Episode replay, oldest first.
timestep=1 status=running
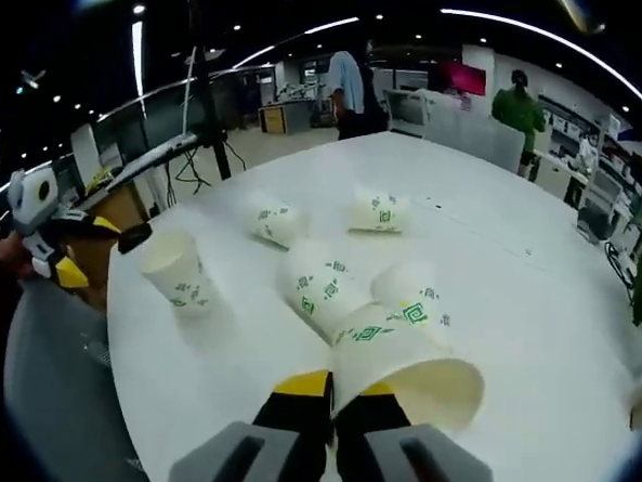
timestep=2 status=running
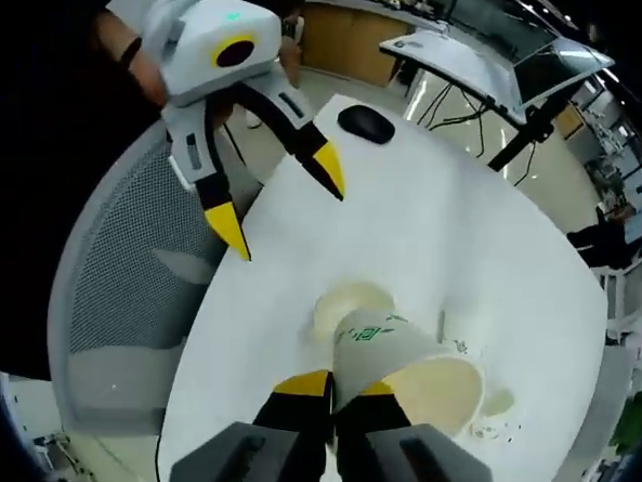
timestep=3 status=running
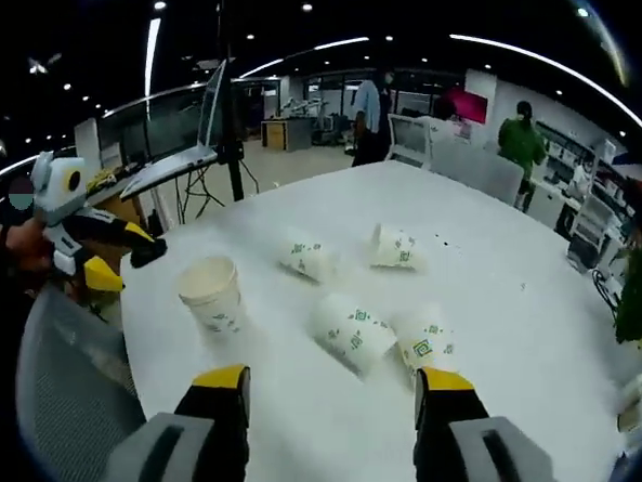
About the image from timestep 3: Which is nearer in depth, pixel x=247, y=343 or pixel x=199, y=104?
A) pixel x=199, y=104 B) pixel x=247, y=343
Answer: B) pixel x=247, y=343
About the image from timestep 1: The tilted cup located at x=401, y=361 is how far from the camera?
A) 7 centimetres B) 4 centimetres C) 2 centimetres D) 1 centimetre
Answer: A) 7 centimetres
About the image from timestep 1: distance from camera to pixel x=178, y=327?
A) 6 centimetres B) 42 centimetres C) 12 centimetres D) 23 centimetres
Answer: D) 23 centimetres
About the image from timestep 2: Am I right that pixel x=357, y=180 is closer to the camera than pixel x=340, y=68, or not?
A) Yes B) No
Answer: A) Yes
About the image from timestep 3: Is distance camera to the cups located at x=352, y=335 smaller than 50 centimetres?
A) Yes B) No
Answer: A) Yes
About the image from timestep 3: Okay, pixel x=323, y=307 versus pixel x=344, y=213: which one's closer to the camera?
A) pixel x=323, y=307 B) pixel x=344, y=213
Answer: A) pixel x=323, y=307
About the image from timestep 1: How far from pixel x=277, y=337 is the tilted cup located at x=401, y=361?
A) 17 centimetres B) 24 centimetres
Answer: A) 17 centimetres
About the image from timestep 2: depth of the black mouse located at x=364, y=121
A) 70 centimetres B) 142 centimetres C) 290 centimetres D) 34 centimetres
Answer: D) 34 centimetres
